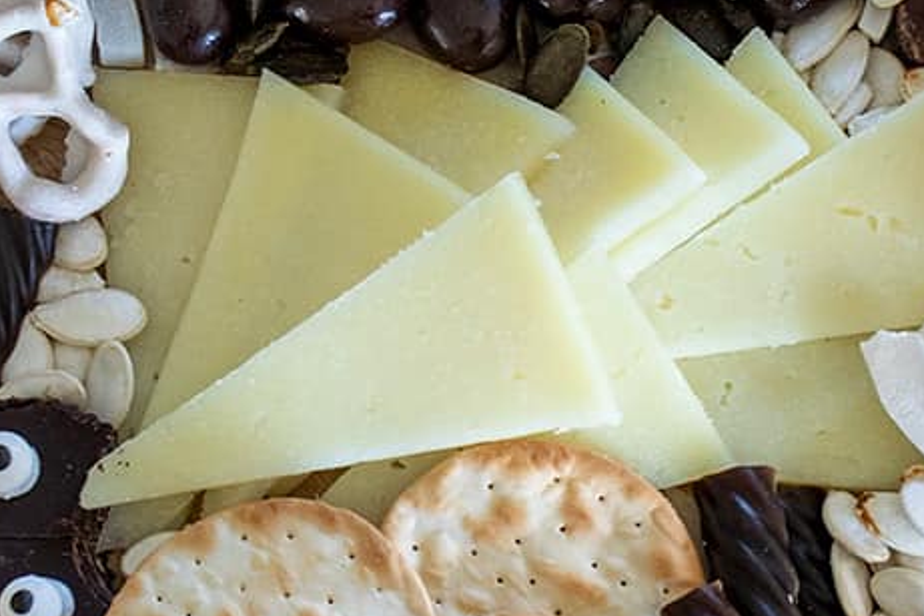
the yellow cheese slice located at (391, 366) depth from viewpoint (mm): 799
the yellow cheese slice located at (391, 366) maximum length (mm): 99
